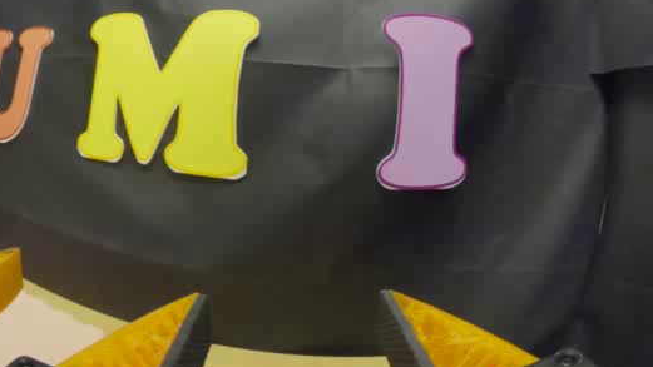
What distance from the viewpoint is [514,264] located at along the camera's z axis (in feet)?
2.444

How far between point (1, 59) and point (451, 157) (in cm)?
99.6

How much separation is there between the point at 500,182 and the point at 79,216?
0.825 metres

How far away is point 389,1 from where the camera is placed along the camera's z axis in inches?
26.46

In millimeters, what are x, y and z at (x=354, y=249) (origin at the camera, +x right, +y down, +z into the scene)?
(51, 134, 727)

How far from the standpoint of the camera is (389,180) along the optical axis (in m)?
0.693

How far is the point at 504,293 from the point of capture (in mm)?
754

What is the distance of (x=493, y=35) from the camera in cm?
68.2

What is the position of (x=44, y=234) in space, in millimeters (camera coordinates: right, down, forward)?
(-605, 141, 733)

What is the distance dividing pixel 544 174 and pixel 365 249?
0.388 meters

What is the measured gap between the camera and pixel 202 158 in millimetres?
700

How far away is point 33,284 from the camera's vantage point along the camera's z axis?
759mm

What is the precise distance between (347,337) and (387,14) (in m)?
0.699

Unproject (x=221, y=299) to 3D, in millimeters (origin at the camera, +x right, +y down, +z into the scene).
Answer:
(-196, 257, 744)

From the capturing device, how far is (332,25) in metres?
0.673

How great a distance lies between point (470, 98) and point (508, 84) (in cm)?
9.2

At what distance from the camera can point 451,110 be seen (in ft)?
2.241

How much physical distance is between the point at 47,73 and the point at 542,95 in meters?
1.014
